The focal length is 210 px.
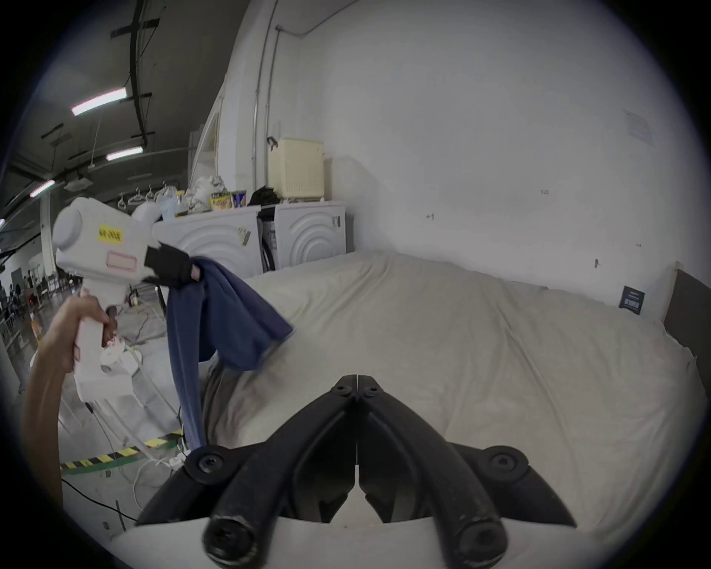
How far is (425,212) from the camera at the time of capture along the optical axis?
1168mm

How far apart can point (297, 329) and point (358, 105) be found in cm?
164.0

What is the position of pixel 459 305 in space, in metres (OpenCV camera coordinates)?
(0.322, 0.064, 0.602)

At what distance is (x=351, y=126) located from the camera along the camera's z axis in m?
1.331

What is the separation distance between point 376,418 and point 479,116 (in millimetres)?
1333

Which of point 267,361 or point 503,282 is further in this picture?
point 503,282

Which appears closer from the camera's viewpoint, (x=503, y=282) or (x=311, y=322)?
(x=311, y=322)

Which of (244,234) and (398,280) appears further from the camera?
(244,234)

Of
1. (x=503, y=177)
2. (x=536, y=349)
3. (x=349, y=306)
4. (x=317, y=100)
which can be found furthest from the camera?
(x=317, y=100)

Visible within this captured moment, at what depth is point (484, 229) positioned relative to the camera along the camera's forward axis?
951mm

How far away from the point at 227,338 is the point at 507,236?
3.882 ft

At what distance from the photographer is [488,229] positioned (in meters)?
0.932

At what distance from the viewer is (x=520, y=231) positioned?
0.815 metres

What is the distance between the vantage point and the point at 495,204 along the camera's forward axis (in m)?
0.871

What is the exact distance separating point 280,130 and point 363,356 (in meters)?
2.231

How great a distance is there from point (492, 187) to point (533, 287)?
533 millimetres

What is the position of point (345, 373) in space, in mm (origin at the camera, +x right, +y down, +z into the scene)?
(-18, 166, 371)

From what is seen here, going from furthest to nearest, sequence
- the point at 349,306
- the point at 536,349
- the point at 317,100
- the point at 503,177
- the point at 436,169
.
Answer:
the point at 317,100 → the point at 436,169 → the point at 503,177 → the point at 349,306 → the point at 536,349

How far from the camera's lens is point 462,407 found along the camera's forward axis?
0.900 feet

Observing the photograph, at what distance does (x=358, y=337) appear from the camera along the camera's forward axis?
47.9 centimetres

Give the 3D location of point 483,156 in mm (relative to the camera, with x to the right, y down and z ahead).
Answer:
(663, -665, 831)

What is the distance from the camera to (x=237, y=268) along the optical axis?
3.170 feet

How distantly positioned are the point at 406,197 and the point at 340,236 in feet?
1.735
